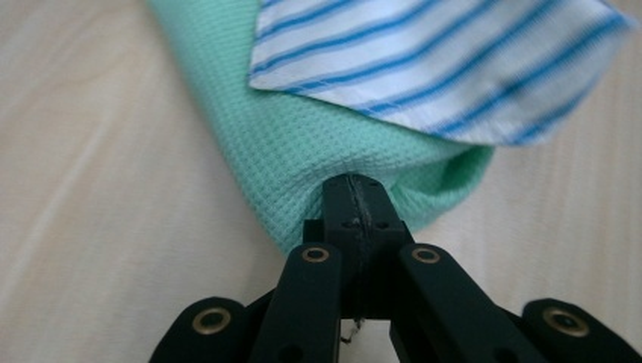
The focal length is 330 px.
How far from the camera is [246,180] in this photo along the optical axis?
94 millimetres

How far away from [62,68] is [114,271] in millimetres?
86

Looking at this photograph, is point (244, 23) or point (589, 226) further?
point (589, 226)

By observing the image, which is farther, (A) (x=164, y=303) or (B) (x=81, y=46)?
(B) (x=81, y=46)

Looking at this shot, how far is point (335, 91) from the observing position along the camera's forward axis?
3.91 inches

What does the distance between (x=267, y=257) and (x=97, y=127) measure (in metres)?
0.082

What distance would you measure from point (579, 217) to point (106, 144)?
184 millimetres

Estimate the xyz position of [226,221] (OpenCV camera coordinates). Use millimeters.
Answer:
(-34, 14, 117)

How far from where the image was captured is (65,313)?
104mm

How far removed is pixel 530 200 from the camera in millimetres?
129

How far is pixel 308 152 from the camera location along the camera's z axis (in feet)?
0.302

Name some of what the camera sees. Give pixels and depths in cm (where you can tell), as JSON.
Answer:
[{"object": "striped cloth", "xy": [423, 52]}, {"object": "green cloth", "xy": [318, 129], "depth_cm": 9.4}]

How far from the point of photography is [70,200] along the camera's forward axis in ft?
0.377

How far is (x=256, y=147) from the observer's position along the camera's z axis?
0.094 metres

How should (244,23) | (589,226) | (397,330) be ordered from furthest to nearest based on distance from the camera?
(589,226)
(244,23)
(397,330)

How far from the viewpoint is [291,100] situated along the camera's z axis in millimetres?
97

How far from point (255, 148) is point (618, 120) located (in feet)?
0.521

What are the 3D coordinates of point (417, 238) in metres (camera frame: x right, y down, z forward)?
(0.029, 0.017, 0.099)
